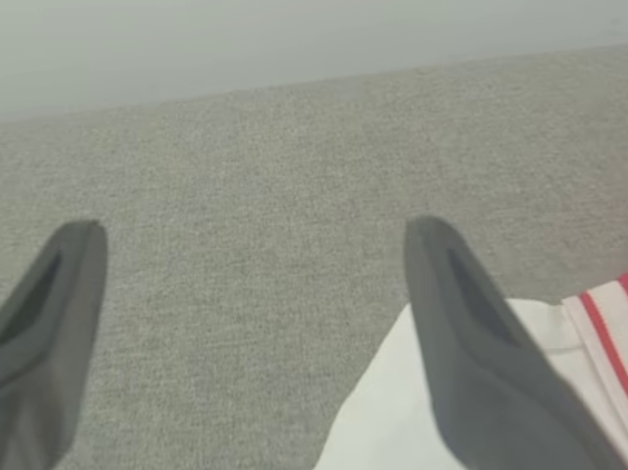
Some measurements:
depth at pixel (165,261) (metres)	0.284
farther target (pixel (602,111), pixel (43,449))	pixel (602,111)
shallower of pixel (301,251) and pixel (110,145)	pixel (301,251)
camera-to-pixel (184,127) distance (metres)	0.383
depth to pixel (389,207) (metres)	0.298
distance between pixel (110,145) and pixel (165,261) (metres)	0.115
